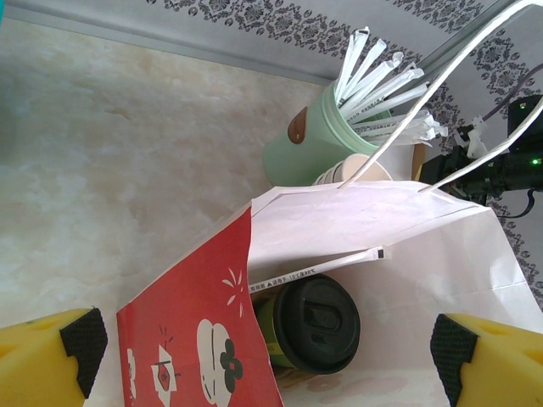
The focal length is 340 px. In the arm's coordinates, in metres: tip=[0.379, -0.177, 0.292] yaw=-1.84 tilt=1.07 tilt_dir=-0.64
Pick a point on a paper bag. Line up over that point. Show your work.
Paper bag: at (451, 263)
Going straight down, the gripper lands at: (99, 366)
Offset right in the image ≈ 0.205 m
Offset up in the image ≈ 0.071 m
Image right, in the arm's axes = (cos(yaw), sin(yaw)) = (cos(-1.84), sin(-1.84)) = (-0.266, -0.964)
Image up, in the arm's axes = (-sin(yaw), cos(yaw)) = (0.964, -0.266)
Move = offset right · image right + offset up · image up = 0.205 · (-0.266, -0.964) + 0.071 · (0.964, -0.266) = (0.014, -0.217) m
Goal = tip + move = (0.379, -0.177) + (0.014, -0.217) = (0.393, -0.394) m
Distance to move = √(0.014² + (-0.217)²) = 0.217 m
Lined up before the move (within 0.02 m)? 0.217 ≥ 0.02, so no
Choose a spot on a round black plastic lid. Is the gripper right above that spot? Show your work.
Round black plastic lid: at (316, 314)
Going straight down, the gripper lands at: (99, 366)
Offset right in the image ≈ 0.144 m
Offset up in the image ≈ 0.042 m
Image right, in the arm's axes = (cos(yaw), sin(yaw)) = (cos(-1.84), sin(-1.84)) = (-0.266, -0.964)
Image up, in the arm's axes = (-sin(yaw), cos(yaw)) = (0.964, -0.266)
Move = offset right · image right + offset up · image up = 0.144 · (-0.266, -0.964) + 0.042 · (0.964, -0.266) = (0.002, -0.150) m
Goal = tip + move = (0.379, -0.177) + (0.002, -0.150) = (0.381, -0.327) m
Distance to move = √(0.002² + (-0.150)²) = 0.150 m
Lined up (within 0.02 m)? 0.150 ≥ 0.02, so no
